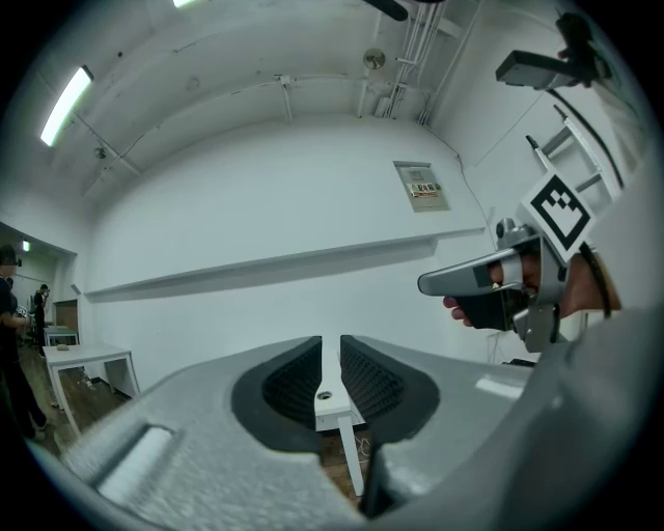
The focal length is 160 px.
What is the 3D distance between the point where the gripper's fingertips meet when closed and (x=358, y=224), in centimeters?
100.1

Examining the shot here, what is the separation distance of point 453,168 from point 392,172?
872mm

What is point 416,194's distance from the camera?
1175 millimetres

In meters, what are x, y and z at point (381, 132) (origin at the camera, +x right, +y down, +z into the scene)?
(0.538, -1.417, 1.349)

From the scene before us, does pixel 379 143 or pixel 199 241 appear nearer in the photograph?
pixel 199 241

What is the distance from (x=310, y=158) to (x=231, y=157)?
77.8cm

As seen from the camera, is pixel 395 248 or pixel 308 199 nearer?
pixel 308 199

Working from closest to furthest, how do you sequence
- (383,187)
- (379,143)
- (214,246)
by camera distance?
1. (214,246)
2. (383,187)
3. (379,143)

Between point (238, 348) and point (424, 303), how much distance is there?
1461 millimetres

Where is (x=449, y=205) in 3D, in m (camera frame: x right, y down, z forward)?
(1.054, -0.513, 1.150)

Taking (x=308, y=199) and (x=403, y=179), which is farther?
(x=403, y=179)

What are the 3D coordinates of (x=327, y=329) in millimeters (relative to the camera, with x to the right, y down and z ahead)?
(-28, 459, 1033)

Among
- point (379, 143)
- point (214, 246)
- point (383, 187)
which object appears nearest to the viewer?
point (214, 246)

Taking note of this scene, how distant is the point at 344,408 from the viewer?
630 mm

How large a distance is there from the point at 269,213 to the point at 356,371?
3.728 feet

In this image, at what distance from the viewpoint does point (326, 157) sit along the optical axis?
3.904ft

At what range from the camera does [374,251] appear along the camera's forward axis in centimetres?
118.3

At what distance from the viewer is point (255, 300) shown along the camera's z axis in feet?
3.45

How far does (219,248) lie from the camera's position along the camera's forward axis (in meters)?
0.96

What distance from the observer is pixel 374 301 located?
1.09 m

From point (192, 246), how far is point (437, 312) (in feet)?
6.53

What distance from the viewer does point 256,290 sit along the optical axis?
1.07 meters

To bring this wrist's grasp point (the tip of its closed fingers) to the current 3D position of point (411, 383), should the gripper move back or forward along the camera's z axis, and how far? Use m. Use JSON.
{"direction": "back", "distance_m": 0.063}

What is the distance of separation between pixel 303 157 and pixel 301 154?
5.1cm

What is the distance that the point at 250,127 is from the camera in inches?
51.13

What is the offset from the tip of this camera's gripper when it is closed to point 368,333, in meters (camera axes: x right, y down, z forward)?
(0.258, 0.447, 0.928)

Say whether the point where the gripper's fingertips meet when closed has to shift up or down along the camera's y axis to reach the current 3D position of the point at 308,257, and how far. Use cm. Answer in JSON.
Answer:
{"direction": "up", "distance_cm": 9.4}
